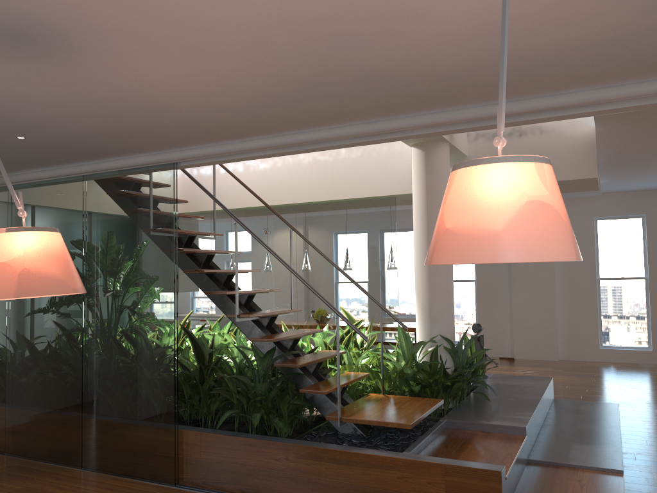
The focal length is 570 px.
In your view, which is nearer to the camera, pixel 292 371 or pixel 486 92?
pixel 486 92

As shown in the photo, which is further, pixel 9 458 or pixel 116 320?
pixel 9 458

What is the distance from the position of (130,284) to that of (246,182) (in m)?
2.65

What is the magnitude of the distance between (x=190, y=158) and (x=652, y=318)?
7.95 m

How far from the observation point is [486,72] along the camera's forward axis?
256 centimetres

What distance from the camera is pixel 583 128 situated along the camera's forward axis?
5037mm

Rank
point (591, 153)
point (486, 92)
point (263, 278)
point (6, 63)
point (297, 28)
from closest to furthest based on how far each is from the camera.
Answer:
point (297, 28) < point (6, 63) < point (486, 92) < point (591, 153) < point (263, 278)

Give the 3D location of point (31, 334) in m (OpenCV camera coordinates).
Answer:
(-2.45, 0.72, 4.69)

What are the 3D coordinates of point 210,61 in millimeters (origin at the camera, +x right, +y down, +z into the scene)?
(-492, -769, 2363)

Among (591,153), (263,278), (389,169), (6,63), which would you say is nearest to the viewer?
(6,63)

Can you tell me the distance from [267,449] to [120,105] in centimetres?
230

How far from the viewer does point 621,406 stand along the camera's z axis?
20.0 feet

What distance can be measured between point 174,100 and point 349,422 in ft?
7.32

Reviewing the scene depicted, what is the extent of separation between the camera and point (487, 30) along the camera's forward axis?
211 cm

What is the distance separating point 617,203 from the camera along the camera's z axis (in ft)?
30.0

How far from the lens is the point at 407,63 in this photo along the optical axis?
2433 mm

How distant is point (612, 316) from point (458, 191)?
9.07m

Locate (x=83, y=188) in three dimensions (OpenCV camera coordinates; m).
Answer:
(-1.94, -0.46, 4.49)

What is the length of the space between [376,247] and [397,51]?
3.82 metres

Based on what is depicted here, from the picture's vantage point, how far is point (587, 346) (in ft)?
30.3

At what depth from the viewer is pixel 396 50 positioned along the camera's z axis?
7.50 ft

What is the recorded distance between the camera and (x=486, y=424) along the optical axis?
13.4ft

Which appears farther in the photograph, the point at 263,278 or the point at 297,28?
the point at 263,278
